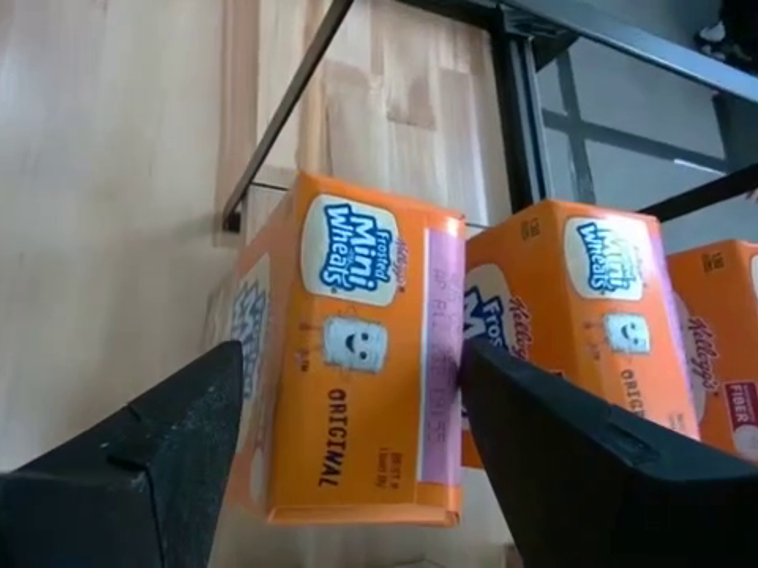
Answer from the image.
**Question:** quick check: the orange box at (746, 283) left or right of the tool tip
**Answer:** Right.

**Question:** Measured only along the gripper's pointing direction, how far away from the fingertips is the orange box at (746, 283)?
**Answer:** Roughly 5.6 centimeters.

